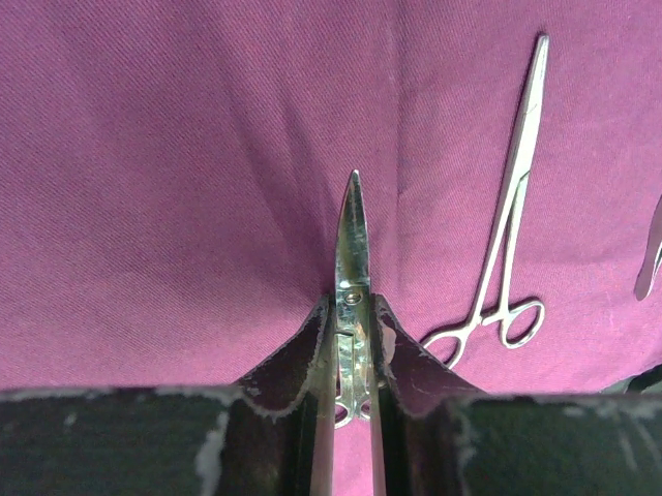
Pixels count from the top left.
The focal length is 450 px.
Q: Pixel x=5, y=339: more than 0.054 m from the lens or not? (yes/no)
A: yes
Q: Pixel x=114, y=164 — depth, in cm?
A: Maybe 10.3 cm.
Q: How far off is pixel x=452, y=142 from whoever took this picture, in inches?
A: 5.1 in or so.
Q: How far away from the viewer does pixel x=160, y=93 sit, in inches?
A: Close to 3.8 in.
